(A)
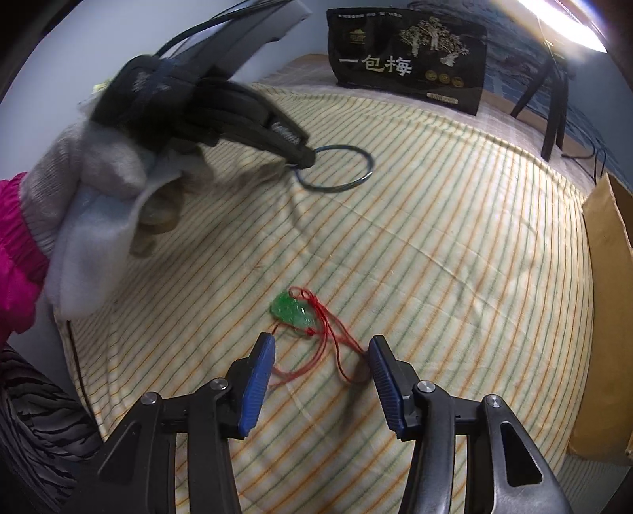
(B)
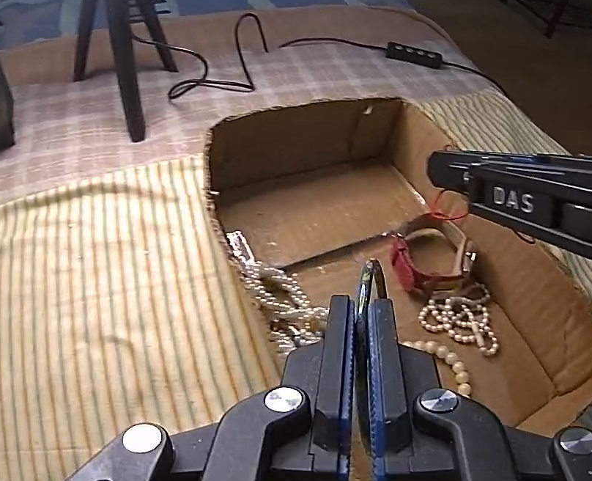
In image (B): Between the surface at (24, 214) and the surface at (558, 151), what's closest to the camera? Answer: It's the surface at (24, 214).
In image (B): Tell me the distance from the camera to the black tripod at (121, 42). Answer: Estimated at 13.2 inches.
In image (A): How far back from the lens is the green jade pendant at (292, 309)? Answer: It's about 5.6 inches away.
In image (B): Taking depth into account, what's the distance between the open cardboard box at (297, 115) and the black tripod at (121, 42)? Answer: approx 6.7 inches
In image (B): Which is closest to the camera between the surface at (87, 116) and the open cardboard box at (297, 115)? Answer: It's the open cardboard box at (297, 115).
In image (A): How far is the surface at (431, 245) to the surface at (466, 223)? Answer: Somewhere around 1.5 inches.
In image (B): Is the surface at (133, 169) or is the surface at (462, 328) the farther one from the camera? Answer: It's the surface at (133, 169).
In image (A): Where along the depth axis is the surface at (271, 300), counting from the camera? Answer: Around 5.8 inches.
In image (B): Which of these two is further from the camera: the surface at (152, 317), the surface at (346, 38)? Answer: The surface at (346, 38) sits farther back.
